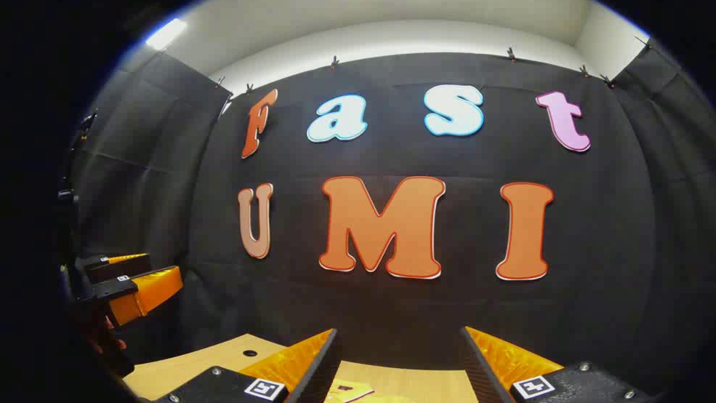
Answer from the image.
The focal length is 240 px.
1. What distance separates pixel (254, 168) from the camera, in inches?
about 32.4 inches
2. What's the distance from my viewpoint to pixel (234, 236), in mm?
about 799 millimeters
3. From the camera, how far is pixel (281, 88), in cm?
about 85.6 centimeters
